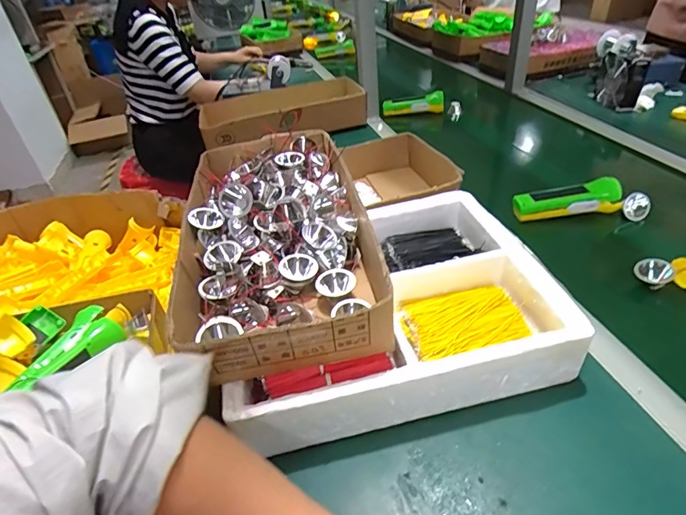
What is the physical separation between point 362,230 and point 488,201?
0.979 metres

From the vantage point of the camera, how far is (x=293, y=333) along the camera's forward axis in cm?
39.4

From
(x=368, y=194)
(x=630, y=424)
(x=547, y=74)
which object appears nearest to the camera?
(x=630, y=424)

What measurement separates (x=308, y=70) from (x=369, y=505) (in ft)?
4.518

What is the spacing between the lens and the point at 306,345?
41.0 cm

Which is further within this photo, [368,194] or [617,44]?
[617,44]

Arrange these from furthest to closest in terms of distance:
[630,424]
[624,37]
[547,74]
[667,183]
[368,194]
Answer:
[667,183] → [547,74] → [624,37] → [368,194] → [630,424]

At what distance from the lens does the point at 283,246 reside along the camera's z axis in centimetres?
54.0

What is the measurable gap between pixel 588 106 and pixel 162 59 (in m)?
1.214

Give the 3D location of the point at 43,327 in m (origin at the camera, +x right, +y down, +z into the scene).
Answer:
(-0.383, 0.090, 0.549)

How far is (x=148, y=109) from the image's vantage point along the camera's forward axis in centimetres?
144.6

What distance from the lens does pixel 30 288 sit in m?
0.737

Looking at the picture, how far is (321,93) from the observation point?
46.16 inches

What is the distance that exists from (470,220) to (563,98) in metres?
0.749

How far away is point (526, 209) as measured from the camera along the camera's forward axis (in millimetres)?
715

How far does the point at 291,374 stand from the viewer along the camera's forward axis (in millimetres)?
444

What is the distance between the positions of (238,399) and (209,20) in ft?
6.377

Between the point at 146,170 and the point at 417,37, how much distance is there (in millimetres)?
1248

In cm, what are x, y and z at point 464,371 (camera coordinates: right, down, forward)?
(12.2, 11.4, 43.0)

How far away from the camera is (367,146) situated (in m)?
0.865

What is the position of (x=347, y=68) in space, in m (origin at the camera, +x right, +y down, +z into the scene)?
(0.017, -0.790, 1.800)

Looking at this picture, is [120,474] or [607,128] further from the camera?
[607,128]

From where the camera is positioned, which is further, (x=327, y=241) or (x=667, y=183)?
(x=667, y=183)
